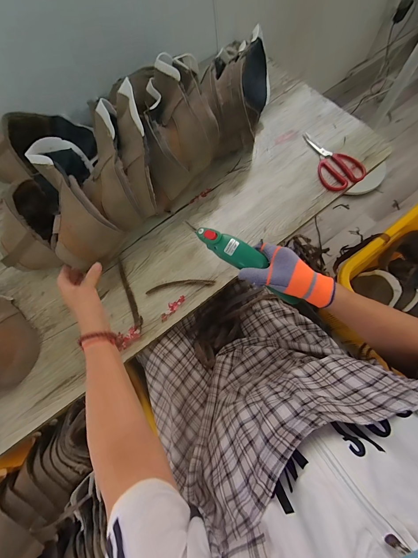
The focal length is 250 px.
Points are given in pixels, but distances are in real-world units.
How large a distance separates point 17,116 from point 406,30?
1.771 meters

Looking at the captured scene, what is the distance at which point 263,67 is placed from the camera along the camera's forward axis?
2.092 feet

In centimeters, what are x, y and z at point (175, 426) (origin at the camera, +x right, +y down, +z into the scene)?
(-6.1, 26.6, 45.7)

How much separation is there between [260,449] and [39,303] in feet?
1.713

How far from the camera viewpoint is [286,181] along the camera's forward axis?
62.9 centimetres

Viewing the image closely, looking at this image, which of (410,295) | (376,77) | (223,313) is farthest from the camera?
(376,77)

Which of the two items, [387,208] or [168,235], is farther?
[387,208]

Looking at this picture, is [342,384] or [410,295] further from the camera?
[410,295]

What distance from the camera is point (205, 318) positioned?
2.008ft

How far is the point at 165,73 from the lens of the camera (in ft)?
1.634

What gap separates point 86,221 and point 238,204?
1.140 feet

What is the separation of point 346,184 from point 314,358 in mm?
420

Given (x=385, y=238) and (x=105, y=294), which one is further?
(x=385, y=238)

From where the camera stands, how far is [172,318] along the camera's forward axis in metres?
0.519

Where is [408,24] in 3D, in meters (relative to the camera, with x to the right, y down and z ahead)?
(0.967, -1.227, 1.228)

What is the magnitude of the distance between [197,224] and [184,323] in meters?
0.236

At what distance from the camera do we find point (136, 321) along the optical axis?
51.5cm

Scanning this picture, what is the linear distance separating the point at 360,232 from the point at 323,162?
65.1 cm

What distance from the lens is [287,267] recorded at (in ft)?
1.295

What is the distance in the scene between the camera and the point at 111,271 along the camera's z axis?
56.8cm

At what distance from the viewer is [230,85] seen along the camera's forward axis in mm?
524

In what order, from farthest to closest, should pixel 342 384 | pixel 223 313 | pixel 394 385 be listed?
pixel 223 313
pixel 342 384
pixel 394 385

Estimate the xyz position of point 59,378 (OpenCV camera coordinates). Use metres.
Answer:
(-0.283, 0.189, 0.482)
